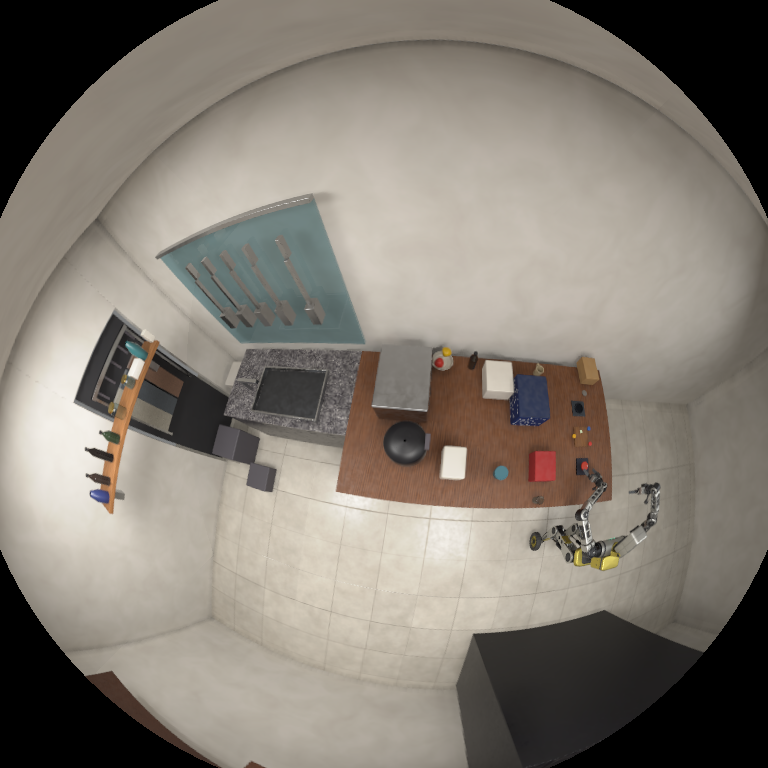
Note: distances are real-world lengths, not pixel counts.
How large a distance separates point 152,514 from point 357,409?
252.8 centimetres

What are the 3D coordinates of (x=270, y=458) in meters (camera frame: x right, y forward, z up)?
(-1.419, 2.840, -0.931)

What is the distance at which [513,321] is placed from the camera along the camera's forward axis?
1.667 meters

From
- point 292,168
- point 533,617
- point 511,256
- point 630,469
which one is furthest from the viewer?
point 630,469

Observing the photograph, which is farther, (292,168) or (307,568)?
(307,568)

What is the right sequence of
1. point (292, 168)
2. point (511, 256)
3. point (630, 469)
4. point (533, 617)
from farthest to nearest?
point (630, 469), point (533, 617), point (511, 256), point (292, 168)

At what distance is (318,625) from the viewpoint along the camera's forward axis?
189.0 centimetres

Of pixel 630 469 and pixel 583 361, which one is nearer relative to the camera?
pixel 583 361

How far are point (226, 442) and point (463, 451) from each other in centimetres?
257.6

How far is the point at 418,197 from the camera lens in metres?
0.966

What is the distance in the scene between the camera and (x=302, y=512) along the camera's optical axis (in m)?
2.520

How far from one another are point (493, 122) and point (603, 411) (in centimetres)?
229.3

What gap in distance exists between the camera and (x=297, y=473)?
272.2 centimetres

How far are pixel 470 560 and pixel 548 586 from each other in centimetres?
108.2

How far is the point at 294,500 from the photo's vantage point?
8.495 feet

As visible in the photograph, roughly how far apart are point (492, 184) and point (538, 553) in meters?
3.201

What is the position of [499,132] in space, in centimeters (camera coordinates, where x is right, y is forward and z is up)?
(46.5, 57.0, 101.3)

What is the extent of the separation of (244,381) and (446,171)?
216.8cm

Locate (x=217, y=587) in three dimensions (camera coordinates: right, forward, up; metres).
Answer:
(-2.304, 2.121, -2.816)

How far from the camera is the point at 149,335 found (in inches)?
52.84

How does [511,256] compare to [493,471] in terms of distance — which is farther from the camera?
[493,471]

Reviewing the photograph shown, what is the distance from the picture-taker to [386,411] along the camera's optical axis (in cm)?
173.5

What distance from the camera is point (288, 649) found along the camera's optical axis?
171.5 centimetres
